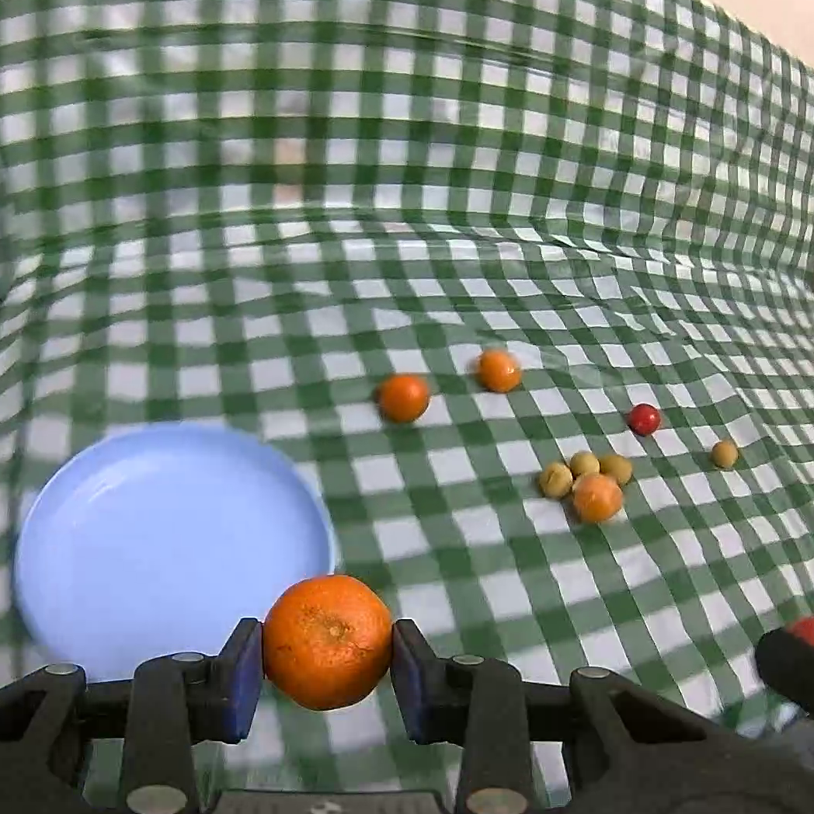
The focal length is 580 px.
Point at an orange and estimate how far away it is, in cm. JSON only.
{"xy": [327, 631], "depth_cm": 12.9}
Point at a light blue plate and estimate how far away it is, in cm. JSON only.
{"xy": [167, 533], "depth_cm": 36.1}
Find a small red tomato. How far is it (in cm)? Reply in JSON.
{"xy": [641, 418], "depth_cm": 47.3}
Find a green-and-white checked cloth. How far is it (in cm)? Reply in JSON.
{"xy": [249, 196], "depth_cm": 59.0}
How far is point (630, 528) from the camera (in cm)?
41.3
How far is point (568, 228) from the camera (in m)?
0.678
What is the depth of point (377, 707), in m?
0.314
